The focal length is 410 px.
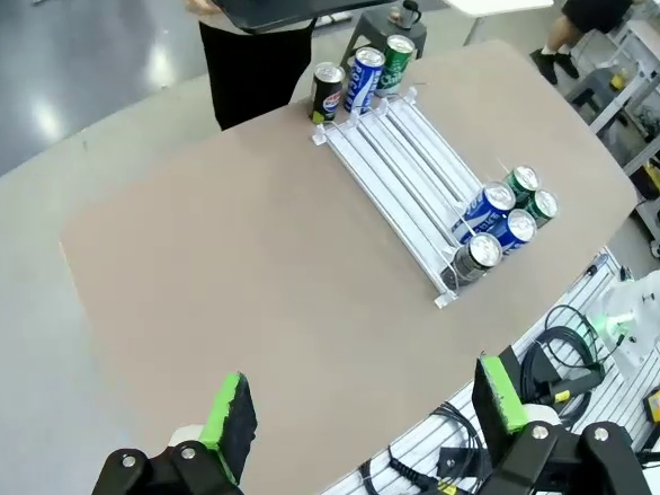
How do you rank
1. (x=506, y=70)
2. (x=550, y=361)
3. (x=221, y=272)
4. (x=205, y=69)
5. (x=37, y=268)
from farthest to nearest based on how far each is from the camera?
1. (x=205, y=69)
2. (x=37, y=268)
3. (x=506, y=70)
4. (x=550, y=361)
5. (x=221, y=272)

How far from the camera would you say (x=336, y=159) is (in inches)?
28.25

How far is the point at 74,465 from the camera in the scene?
1.109 metres

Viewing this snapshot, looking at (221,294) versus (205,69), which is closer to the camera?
(221,294)

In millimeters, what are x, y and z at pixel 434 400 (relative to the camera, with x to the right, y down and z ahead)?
(159, 234, 582)

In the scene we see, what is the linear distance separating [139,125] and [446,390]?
5.738 feet

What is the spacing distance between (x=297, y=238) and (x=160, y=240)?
0.728ft

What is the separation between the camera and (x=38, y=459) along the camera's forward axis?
107.7cm

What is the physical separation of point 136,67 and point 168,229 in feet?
5.796

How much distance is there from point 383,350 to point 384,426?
0.383 ft

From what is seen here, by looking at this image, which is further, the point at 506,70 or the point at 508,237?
the point at 506,70

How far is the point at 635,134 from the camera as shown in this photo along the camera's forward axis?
2309 millimetres

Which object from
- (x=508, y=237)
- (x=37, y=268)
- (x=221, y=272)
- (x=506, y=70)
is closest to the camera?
(x=508, y=237)

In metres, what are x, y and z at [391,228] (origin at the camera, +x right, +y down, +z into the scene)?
(0.103, -0.032, 0.682)

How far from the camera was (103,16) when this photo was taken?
2042 mm

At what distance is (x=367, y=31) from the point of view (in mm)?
1672

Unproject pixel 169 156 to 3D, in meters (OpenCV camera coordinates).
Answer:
(-0.706, -0.402, 1.676)

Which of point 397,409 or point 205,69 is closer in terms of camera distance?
point 397,409

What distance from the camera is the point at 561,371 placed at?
77.8 centimetres

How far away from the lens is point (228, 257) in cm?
62.1

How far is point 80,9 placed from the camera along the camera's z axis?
2.057 metres

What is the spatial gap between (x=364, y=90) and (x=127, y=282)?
1.720ft

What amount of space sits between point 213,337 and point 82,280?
0.239 m
